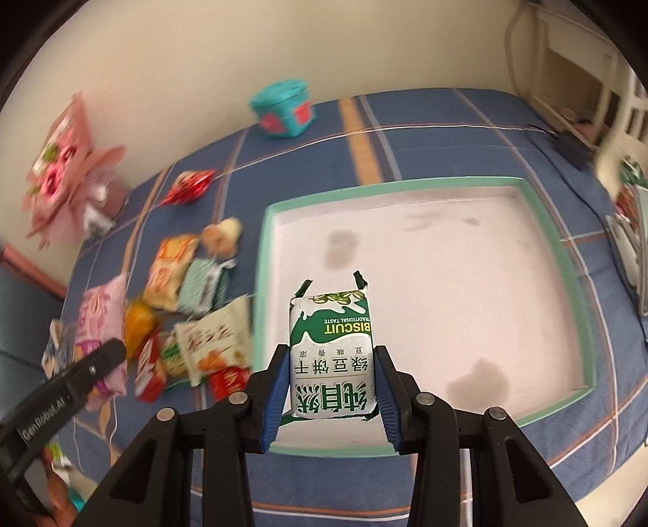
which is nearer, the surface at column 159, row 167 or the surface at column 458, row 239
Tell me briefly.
Should be the surface at column 458, row 239.
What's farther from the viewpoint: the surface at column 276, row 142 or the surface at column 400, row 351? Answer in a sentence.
The more distant is the surface at column 276, row 142.
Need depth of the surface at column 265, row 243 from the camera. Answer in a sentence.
The surface at column 265, row 243 sits about 228 millimetres away.
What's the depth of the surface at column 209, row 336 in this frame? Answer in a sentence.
The camera is 203 millimetres from the surface at column 209, row 336.
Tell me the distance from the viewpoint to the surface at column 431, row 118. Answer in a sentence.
I'd estimate 301 millimetres.
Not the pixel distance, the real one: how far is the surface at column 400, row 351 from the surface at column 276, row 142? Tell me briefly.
362 millimetres
